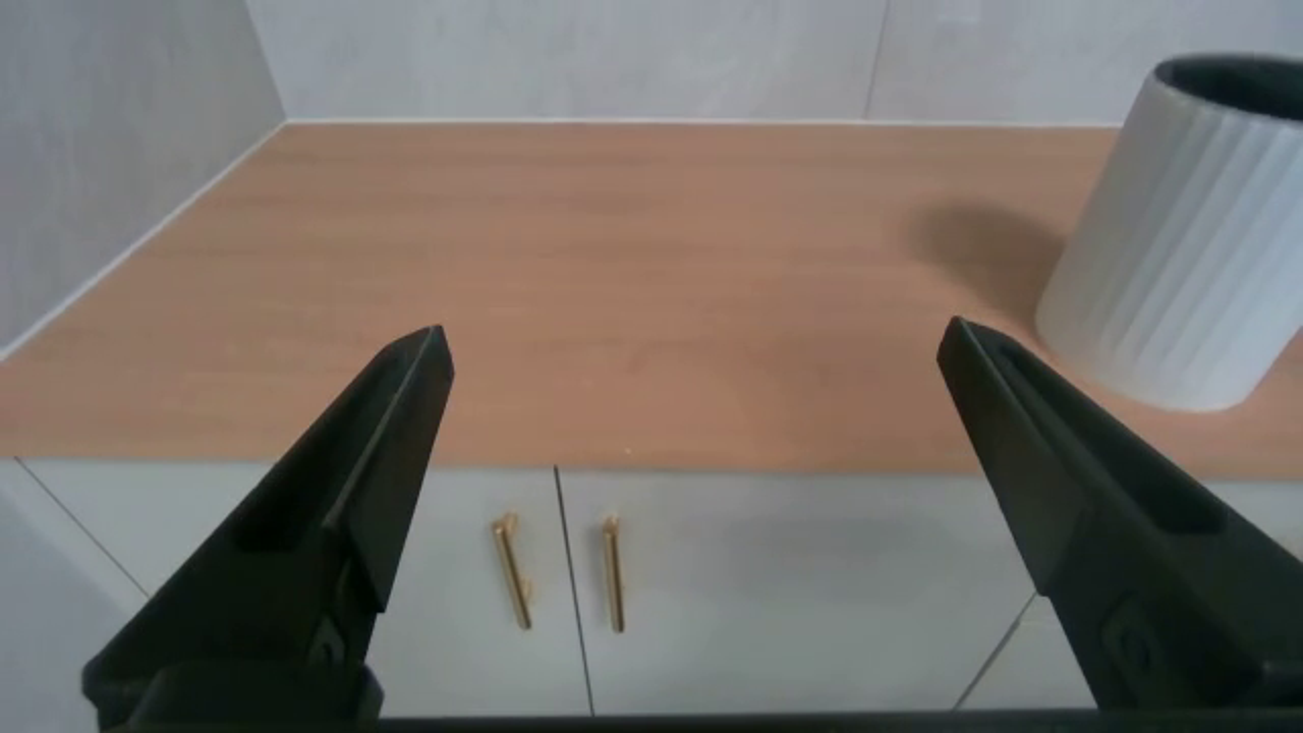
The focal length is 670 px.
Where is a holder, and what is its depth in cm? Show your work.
Pixel: (1194, 224)
Edge pixels: (1131, 397), (1292, 59)
Size in the image = √((1292 − 1131)² + (397 − 59)²) = 374 px
True size ≈ 23.9 cm
Depth = focal length × true size / size in the image = 670 × 23.9 / 374 = 42.8 cm
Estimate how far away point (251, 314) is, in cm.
55.0
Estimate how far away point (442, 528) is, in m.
0.515
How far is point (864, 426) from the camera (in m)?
0.450
